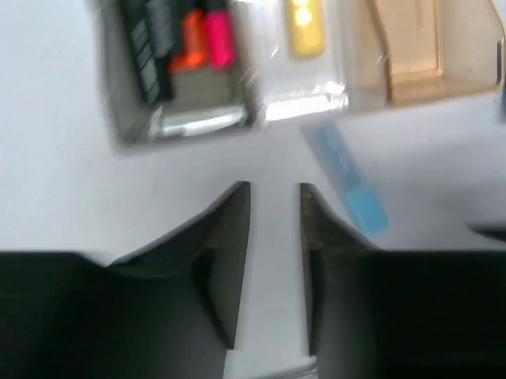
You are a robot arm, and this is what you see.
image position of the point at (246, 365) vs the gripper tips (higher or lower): Lower.
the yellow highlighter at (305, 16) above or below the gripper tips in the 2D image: Above.
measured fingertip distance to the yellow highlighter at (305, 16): 169mm.
